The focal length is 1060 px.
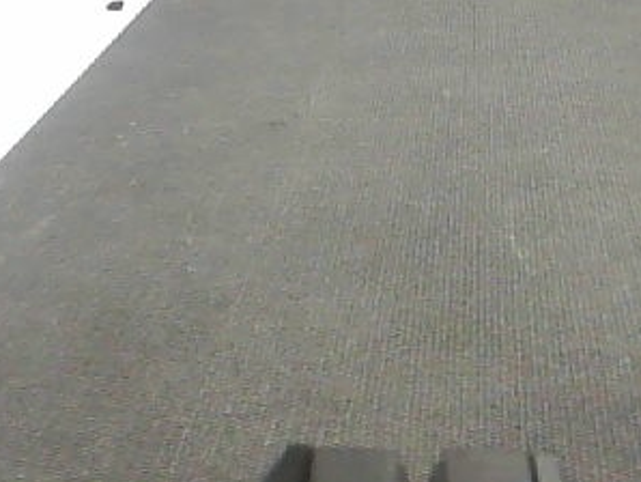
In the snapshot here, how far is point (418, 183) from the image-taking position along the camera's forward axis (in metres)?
0.456

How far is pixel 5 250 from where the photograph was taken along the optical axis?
16.81 inches

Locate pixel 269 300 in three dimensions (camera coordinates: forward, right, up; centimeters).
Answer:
(37.8, -1.8, -2.1)

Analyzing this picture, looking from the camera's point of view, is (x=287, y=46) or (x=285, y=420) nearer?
(x=285, y=420)

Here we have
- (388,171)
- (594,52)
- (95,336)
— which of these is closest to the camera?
(95,336)

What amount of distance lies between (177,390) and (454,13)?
399mm

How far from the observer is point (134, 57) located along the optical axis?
631 millimetres

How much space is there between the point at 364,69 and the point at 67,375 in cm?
29.5

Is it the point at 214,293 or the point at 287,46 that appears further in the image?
the point at 287,46

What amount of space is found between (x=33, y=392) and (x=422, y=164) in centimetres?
20.7

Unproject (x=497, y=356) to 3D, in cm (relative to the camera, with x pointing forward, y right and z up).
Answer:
(33.6, 5.7, -3.7)

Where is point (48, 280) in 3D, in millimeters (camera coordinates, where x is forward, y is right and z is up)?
(402, -100, -15)

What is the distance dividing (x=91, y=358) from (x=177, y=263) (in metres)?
0.065

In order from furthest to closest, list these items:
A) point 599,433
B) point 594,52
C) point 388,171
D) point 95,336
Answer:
1. point 594,52
2. point 388,171
3. point 95,336
4. point 599,433

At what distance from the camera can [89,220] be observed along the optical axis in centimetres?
44.5

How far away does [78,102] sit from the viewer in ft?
1.873

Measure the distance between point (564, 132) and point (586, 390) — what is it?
20.5 cm

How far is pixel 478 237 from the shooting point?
1.342 ft

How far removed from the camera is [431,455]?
11.80 inches

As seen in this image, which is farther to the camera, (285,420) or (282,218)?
(282,218)

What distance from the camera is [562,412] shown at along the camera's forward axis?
0.308m

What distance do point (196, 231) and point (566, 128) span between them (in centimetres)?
18.7

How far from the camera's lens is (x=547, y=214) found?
42.4 cm
